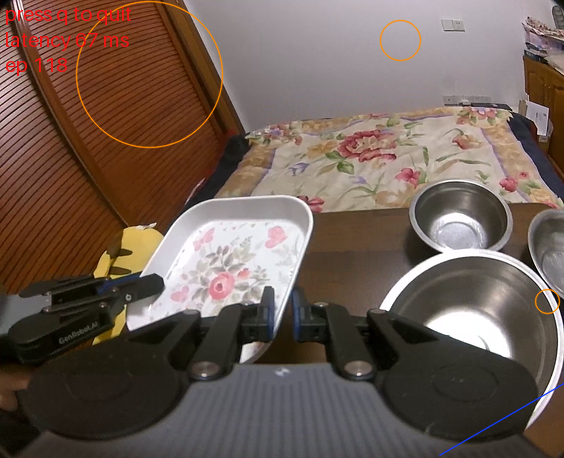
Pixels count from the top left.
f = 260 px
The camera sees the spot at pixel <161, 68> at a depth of 90.3 centimeters.
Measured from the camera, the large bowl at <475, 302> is 19.4 centimeters away.
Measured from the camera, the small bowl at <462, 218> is 28.0 centimeters away.
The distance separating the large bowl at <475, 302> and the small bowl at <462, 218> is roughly 12.9 centimeters.
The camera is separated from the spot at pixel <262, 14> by 148.6 centimeters.
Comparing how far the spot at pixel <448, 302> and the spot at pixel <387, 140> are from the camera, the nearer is the spot at pixel <448, 302>.
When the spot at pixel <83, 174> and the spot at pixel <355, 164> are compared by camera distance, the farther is the spot at pixel <355, 164>.
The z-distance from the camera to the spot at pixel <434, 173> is 77.4 centimeters.
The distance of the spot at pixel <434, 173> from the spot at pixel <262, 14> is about 176.9 centimeters.
